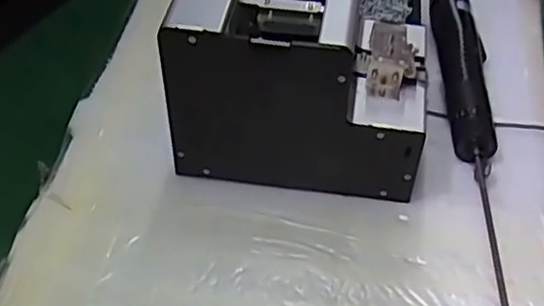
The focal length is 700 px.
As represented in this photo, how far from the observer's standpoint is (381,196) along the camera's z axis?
52.1cm

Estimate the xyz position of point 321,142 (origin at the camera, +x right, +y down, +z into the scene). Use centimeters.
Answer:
(3.5, -0.7, 49.1)

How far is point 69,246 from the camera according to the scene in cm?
49.5

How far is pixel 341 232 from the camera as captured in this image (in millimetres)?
502

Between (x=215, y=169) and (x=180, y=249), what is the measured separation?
7.2 centimetres

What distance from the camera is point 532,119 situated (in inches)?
22.67

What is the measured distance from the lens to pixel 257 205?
518 mm

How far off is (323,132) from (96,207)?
0.18 m

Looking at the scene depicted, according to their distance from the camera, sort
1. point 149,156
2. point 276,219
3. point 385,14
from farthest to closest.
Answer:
point 385,14 > point 149,156 > point 276,219

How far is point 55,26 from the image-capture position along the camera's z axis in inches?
29.83

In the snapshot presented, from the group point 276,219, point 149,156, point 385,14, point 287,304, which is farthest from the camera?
point 385,14

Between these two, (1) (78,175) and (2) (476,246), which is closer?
(2) (476,246)

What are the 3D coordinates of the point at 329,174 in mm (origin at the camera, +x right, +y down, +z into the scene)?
(42, 16, 516)

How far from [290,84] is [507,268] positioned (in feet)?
0.64

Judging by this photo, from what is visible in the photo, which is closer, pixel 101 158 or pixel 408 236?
pixel 408 236

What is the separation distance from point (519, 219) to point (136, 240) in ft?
0.91

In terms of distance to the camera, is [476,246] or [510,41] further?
[510,41]

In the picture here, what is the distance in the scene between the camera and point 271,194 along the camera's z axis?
1.726ft

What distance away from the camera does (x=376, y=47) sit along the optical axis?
499 mm

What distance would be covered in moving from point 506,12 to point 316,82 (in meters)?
0.30

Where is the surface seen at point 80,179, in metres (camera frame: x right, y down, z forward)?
(-0.148, 0.020, 0.544)

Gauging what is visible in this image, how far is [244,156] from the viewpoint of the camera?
0.52 metres

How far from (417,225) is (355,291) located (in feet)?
0.25
